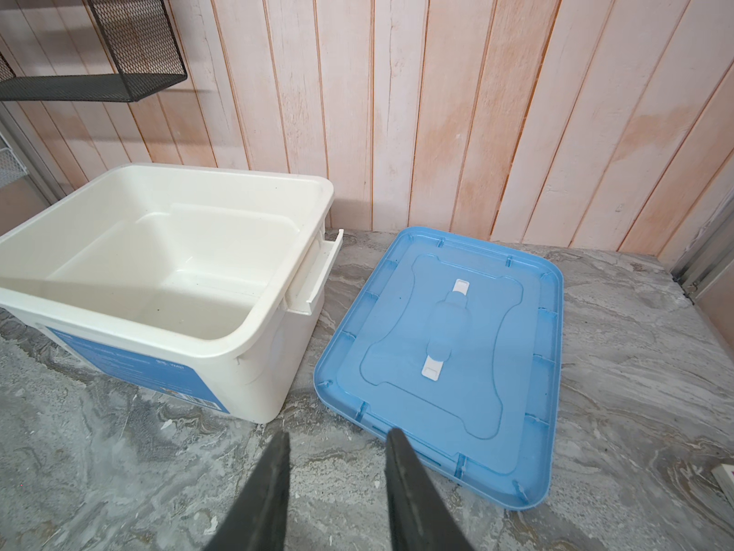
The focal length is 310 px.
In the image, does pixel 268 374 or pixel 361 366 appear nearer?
pixel 268 374

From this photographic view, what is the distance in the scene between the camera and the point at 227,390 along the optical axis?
0.260 meters

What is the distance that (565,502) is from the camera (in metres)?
0.295

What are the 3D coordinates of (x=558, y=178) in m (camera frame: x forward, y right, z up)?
(0.472, 0.273, 0.131)

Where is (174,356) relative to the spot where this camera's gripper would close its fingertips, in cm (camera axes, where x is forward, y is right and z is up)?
(10.2, -11.9, -0.2)

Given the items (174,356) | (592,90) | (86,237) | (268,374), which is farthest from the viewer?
(592,90)

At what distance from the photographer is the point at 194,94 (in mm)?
465

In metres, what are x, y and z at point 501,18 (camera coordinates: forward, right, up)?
(0.369, 0.153, 0.279)

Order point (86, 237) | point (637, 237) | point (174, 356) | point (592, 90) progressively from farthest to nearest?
point (637, 237)
point (592, 90)
point (86, 237)
point (174, 356)

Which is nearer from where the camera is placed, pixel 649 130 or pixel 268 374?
pixel 268 374

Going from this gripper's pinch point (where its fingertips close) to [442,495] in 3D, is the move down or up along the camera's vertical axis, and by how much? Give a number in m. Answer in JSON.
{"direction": "down", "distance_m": 0.140}

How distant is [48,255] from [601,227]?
0.750 m

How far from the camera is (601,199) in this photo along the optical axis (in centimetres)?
48.2

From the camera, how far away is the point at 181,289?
0.466m

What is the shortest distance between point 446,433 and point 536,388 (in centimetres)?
11.5

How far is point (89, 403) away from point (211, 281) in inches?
8.20

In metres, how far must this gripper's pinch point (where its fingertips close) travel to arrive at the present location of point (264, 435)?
0.277

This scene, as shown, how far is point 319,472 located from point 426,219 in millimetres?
392

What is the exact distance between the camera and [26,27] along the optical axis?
1.405 feet

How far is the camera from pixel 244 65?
431 mm

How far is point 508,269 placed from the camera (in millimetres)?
489

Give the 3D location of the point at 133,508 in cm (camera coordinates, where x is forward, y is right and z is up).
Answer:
(27.6, -22.4, -20.9)

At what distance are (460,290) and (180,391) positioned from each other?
374 millimetres

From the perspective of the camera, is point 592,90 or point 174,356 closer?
point 174,356

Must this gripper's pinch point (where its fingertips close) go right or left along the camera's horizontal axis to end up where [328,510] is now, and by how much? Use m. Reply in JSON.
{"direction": "left", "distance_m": 0.025}

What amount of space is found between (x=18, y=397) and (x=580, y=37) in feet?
2.585

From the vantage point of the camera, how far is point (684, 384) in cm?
37.5
